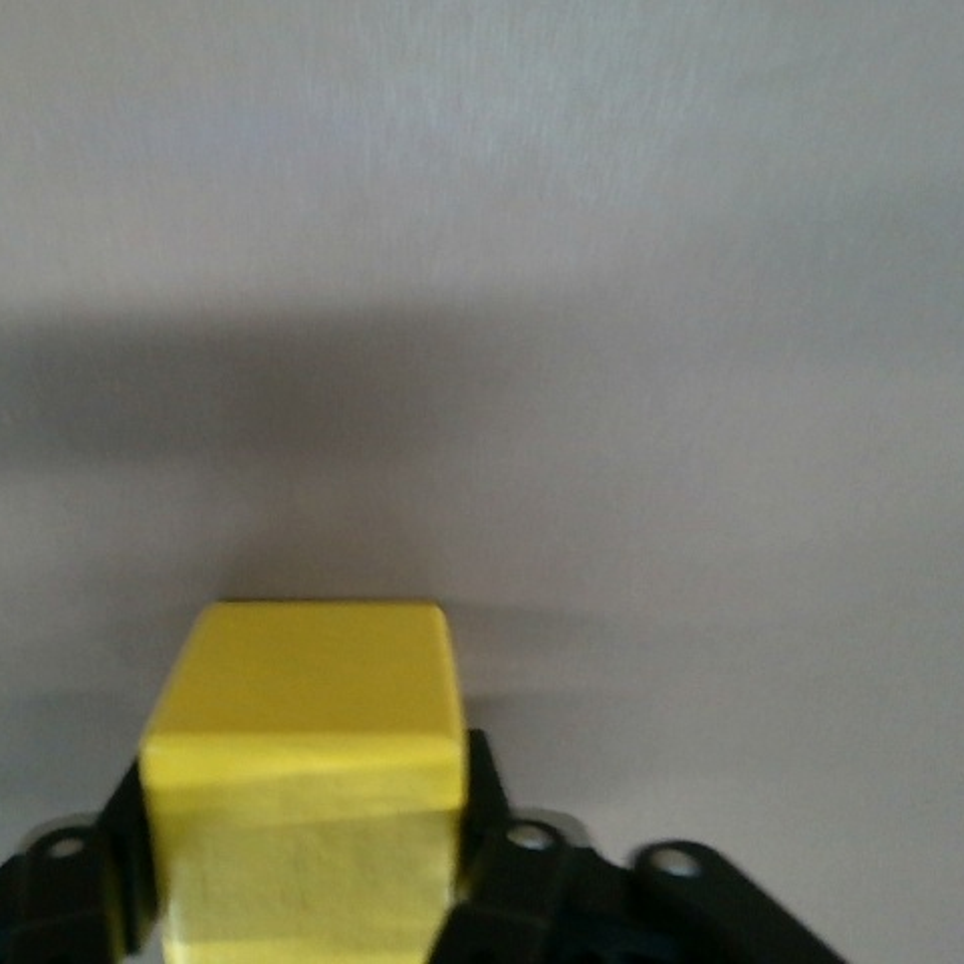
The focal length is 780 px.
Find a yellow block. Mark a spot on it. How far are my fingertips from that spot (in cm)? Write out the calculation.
Where the fingertips would meet: pixel (317, 768), depth ≈ 16.4 cm
Yellow block: pixel (304, 748), depth ≈ 11.9 cm
Ahead = object depth − fingertip depth = 11.9 − 16.4 = -4.5 cm
Right of the fingertips ≈ 0.1 cm
Down from the fingertips ≈ -1.9 cm
Distance = √(ahead² + right² + down²) = √((-4.5)² + 0.1² + (-1.9)²) = 4.9 cm
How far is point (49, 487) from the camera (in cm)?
16.0
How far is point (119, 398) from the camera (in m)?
0.154
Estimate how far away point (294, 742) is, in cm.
11.9
